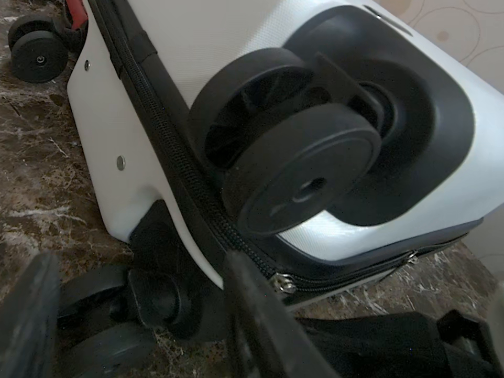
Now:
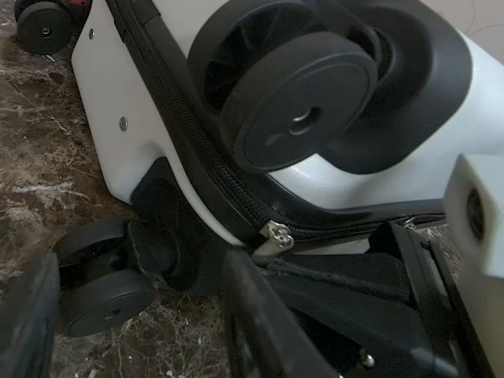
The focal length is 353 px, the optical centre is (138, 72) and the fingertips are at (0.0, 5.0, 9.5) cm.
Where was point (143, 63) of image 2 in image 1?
[141, 104]
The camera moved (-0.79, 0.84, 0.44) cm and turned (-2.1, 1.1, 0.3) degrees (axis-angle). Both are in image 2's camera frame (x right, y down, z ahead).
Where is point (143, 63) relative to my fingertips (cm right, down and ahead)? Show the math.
In image 1: (141, 104)
Lens distortion: small, but non-square pixels can throw off triangulation
Depth ≈ 22.8 cm
Right of the camera = (x - centre x) · depth / focal length = (143 - 138) · 22.8 / 353 = 0.3 cm
Down from the camera = (y - centre y) · depth / focal length = (63 - 72) · 22.8 / 353 = -0.6 cm
Offset = (right, down, depth) - fingertips = (0.3, -0.6, 22.8) - (0.0, 5.0, 9.5) = (0.3, -5.6, 13.3) cm
Would the fingertips close on that exact spot? no
